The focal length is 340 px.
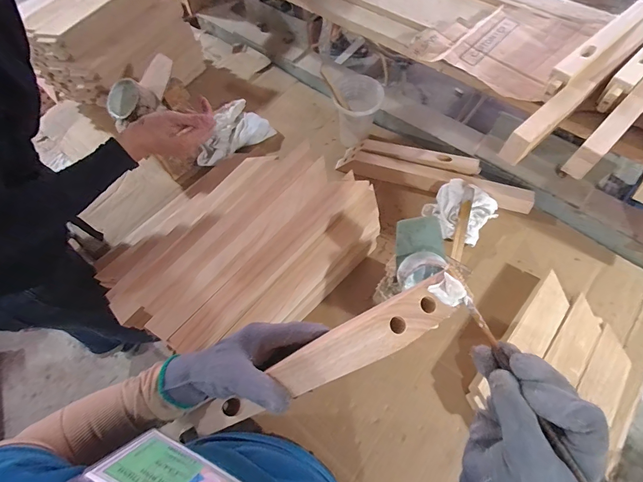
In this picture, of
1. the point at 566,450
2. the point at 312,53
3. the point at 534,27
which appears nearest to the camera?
the point at 566,450

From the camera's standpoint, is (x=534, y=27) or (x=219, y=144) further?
(x=219, y=144)

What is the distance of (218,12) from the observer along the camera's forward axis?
1.178 m

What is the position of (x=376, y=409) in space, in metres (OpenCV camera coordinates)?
(0.100, 0.306, 0.619)

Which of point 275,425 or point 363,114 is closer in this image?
point 275,425

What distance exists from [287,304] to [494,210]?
0.488m

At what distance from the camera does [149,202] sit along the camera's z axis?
2.811 feet

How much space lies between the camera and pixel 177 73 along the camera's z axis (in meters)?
0.971

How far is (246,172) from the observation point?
74.5cm

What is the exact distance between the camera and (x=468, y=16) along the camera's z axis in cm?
73.2

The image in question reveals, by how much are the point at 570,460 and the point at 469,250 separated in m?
0.554

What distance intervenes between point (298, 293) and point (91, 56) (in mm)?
774

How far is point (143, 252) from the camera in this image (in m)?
0.710

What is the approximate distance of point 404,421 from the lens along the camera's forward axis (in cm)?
61.1

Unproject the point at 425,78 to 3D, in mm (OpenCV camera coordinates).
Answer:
(666, -1034, 2177)

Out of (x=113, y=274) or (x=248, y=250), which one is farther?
(x=113, y=274)

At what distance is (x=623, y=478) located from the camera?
3.751ft

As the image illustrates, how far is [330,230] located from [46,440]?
0.476m

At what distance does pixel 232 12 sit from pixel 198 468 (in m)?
1.339

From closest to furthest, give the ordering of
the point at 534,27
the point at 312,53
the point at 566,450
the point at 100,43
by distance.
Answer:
the point at 566,450 < the point at 534,27 < the point at 100,43 < the point at 312,53

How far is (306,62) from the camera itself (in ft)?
3.276

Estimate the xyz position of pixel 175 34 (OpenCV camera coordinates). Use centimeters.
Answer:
(-39.2, -55.5, 91.6)

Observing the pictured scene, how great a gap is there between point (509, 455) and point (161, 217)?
767 millimetres
